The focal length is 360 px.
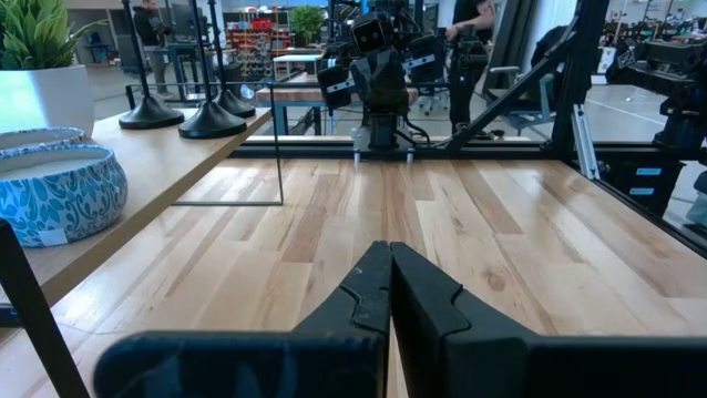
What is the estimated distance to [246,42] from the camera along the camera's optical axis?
4475 millimetres

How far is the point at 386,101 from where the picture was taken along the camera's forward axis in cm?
71.3

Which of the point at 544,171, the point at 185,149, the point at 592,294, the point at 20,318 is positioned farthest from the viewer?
the point at 544,171

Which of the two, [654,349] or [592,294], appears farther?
[592,294]

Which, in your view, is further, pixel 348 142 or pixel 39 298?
pixel 348 142

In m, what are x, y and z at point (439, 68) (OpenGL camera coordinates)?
(0.129, 0.197, -0.540)

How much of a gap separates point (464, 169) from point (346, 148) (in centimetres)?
25.7

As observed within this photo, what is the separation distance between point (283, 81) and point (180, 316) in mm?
2028

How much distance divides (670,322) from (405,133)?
0.550 meters

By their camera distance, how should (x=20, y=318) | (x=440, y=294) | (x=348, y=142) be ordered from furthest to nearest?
(x=348, y=142), (x=20, y=318), (x=440, y=294)

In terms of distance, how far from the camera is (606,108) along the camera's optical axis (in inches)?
143.52

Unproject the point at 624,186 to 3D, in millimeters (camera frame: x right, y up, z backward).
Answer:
(582, 26, -759)

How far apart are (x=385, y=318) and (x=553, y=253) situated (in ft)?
1.432

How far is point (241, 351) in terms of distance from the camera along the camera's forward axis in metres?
0.035

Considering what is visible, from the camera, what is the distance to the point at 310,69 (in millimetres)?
2211

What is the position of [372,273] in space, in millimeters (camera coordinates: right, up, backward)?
(4, -17, -82)

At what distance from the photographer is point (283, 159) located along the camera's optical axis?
2.551ft

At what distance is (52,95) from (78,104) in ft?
0.098

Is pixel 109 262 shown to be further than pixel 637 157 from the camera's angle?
No

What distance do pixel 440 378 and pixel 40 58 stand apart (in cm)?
39.0

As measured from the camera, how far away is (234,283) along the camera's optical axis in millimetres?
390

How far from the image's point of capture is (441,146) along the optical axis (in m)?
0.765

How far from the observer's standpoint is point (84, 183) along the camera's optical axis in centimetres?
16.9
